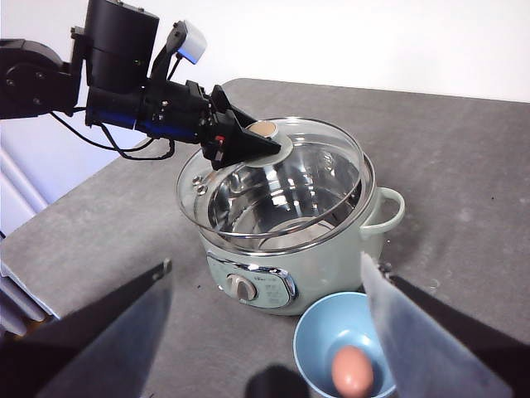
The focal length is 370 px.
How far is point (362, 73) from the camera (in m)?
0.885
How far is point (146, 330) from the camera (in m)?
0.104
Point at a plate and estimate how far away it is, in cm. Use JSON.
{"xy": [320, 339], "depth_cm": 42.8}
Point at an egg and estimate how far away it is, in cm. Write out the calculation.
Location: (354, 371)
Edge pixels: (331, 371), (373, 371)
Size in the image = 373 - 331 = 42 px
Real size ≈ 4.3 cm
Distance = focal length × real size / size in the image = 370 × 4.3 / 42 = 37.9 cm
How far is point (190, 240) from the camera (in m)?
0.639
